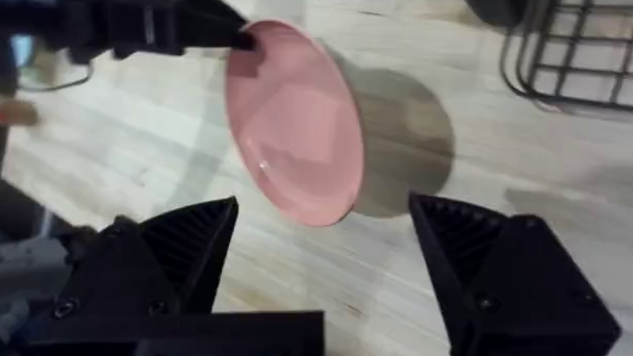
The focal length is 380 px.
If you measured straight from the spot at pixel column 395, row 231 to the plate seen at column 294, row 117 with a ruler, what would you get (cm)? 18.6
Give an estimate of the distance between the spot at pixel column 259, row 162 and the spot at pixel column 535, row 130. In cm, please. 26.3
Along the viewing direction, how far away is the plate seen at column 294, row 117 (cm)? 32.6
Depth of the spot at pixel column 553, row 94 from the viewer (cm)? 34.8
